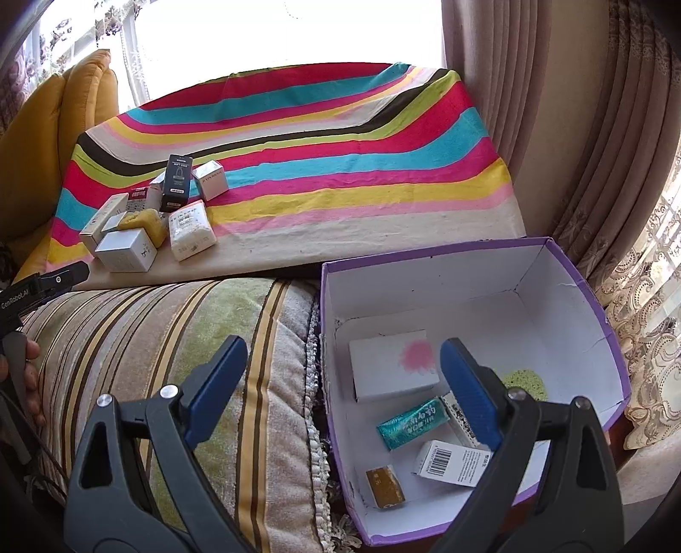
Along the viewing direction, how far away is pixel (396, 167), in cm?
~37.8 cm.
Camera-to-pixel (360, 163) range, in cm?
~38.8 cm.
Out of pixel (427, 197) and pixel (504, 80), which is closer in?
Pixel (427, 197).
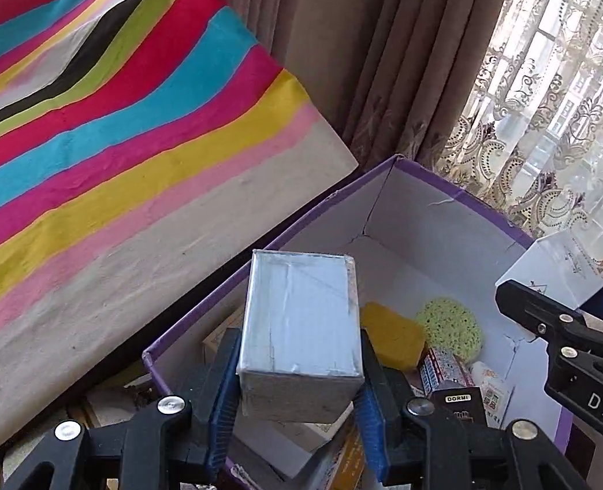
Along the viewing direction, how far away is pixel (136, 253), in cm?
~20.9 cm.
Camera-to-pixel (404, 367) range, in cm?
~28.0 cm.
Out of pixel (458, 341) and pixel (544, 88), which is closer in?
Pixel (458, 341).
